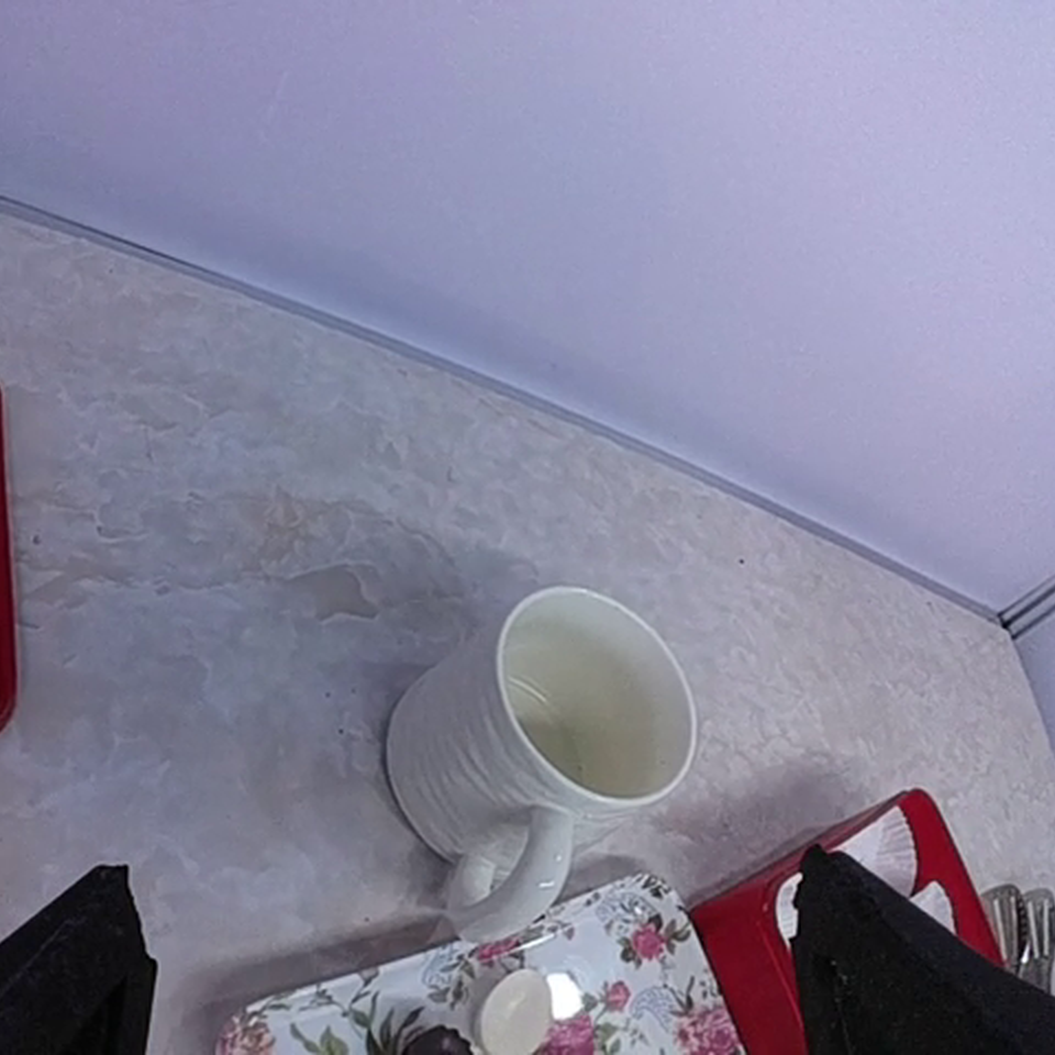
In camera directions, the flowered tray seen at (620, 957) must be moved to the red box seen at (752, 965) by 2.2 inches right, 0.0 inches down and 0.7 inches back.
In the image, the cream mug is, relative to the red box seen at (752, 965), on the left.
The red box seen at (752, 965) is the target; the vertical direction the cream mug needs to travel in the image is down.
